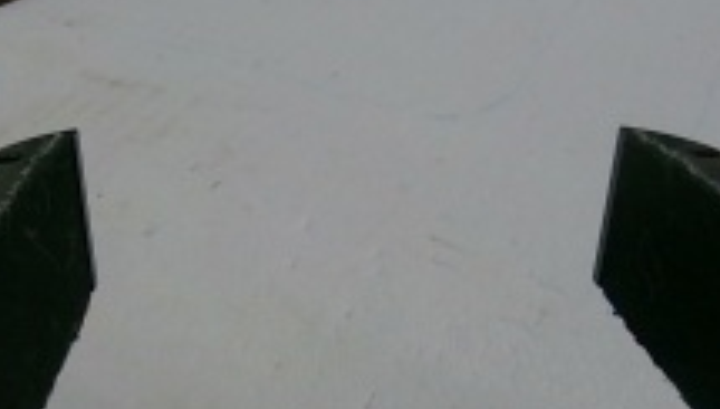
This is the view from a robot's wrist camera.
What's the camera depth reading for pixel (x=169, y=306)? No need to be exact. Say it as you would aloud. -> Twenty-three centimetres.
How much farther than pixel (x=373, y=397) is pixel (x=423, y=8) from the camera? No need to be exact. Say it as you would aloud. -> Seventeen centimetres.
Am I right that pixel (x=78, y=310) is closer to the camera than pixel (x=614, y=108), or not? -> Yes.
What's the z-distance of pixel (x=229, y=129) from the camera? No need to be exact. Say it as you would aloud. -> Thirty centimetres.
How far back from the lens is pixel (x=627, y=119)? No need to be exact. Say it as you would aloud. -> Thirty centimetres.
